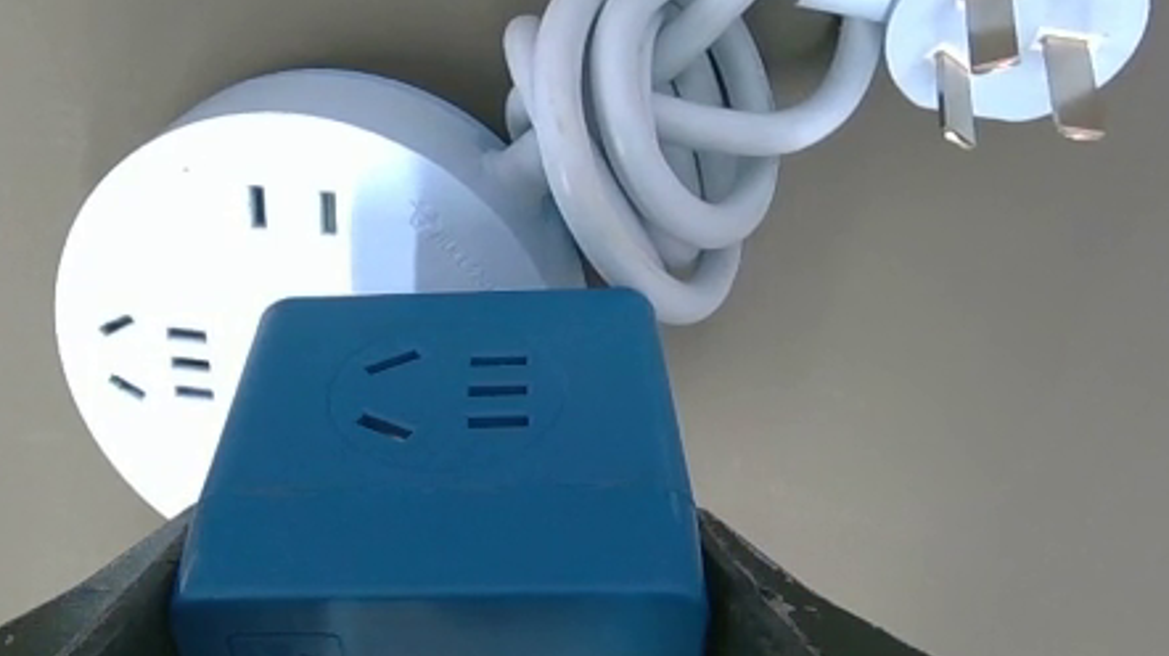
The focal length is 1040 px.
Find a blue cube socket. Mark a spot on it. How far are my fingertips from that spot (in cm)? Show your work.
Where the fingertips would meet: pixel (452, 525), depth ≈ 14.9 cm
Blue cube socket: pixel (440, 607), depth ≈ 10.7 cm
Ahead = object depth - fingertip depth = 10.7 - 14.9 = -4.2 cm
Right of the fingertips ≈ 0.0 cm
Down from the fingertips ≈ 0.3 cm
Straight-line distance = sqrt(ahead^2 + right^2 + down^2) = sqrt((-4.2)^2 + 0.0^2 + 0.3^2) = 4.2 cm
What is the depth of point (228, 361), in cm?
19.4
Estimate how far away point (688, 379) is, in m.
0.215
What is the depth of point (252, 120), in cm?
17.1
